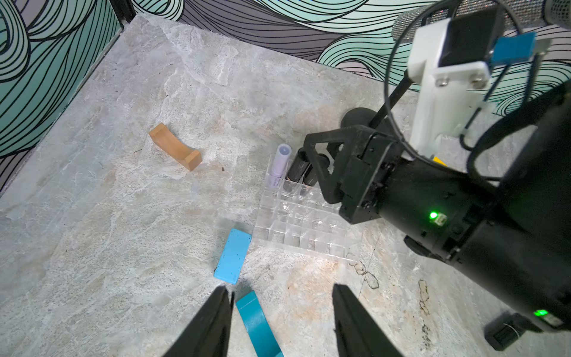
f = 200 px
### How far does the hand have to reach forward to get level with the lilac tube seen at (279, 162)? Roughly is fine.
About 16 cm.

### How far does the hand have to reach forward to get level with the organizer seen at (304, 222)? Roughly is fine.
About 19 cm.

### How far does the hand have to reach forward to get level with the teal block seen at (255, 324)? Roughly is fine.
About 8 cm.

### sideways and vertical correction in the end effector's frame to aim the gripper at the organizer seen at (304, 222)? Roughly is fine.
Right 3 cm, then down 10 cm.

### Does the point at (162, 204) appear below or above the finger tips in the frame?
Above.

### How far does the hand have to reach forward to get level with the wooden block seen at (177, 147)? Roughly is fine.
About 23 cm.

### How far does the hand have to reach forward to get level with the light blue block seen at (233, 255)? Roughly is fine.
About 12 cm.

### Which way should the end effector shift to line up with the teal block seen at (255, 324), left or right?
Left.

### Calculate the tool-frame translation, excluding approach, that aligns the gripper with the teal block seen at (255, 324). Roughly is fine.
Left 3 cm, then down 16 cm.

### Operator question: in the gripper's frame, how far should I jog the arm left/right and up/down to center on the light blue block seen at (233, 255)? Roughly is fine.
Left 6 cm, then down 10 cm.

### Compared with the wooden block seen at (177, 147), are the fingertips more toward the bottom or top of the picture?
Bottom.

